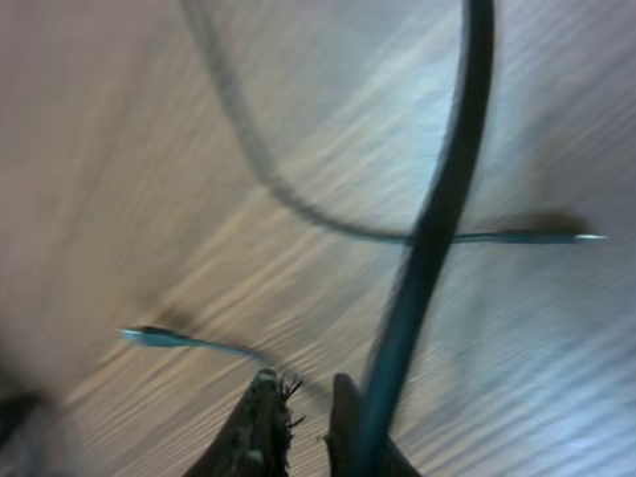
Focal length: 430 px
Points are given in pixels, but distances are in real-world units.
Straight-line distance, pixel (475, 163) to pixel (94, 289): 29.2 cm.
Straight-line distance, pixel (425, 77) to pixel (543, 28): 5.1 cm.
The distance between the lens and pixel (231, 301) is 28.4 cm.
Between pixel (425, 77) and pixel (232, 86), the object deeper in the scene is pixel (232, 86).
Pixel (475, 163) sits 20.4 cm from the camera.
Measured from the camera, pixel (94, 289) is 33.4 cm away.
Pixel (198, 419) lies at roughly 32.5 cm from the camera.
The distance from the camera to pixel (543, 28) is 18.0 cm.
